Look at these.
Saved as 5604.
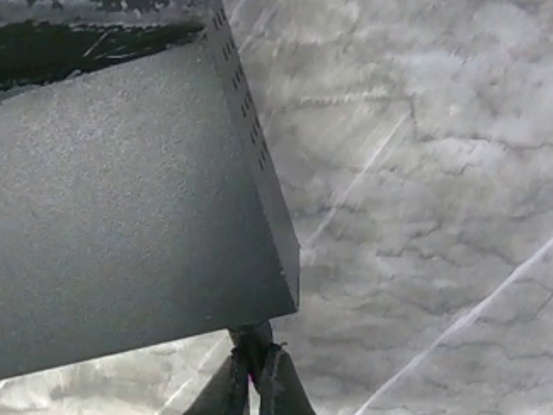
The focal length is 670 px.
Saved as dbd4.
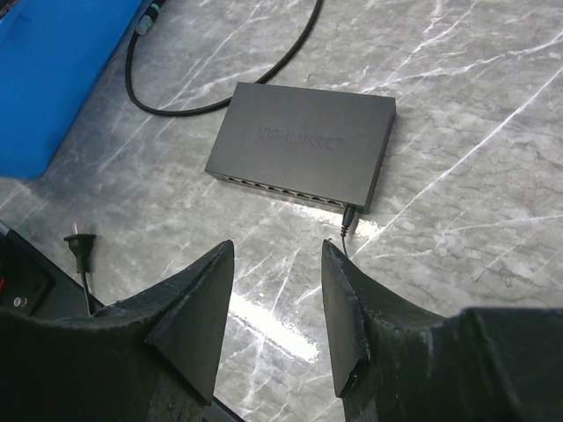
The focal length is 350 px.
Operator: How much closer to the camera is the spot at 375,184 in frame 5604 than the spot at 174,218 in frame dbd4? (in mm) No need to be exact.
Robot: 225
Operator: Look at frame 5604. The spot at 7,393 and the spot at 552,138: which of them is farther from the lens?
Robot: spot at 7,393
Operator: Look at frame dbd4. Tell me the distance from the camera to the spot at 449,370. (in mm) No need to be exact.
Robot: 37
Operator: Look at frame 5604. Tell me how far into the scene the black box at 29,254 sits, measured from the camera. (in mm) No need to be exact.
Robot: 122
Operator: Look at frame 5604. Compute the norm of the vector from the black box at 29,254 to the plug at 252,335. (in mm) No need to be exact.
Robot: 46
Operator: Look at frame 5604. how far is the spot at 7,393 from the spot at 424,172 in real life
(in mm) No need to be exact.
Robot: 114
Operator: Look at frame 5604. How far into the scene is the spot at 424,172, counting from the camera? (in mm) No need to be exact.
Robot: 136
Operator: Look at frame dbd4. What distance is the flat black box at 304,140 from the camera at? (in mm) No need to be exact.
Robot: 309
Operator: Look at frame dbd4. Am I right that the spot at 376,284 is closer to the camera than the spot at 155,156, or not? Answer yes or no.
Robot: yes
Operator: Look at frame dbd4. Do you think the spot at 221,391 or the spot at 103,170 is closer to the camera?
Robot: spot at 221,391
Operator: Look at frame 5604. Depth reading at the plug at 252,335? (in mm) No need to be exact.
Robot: 136
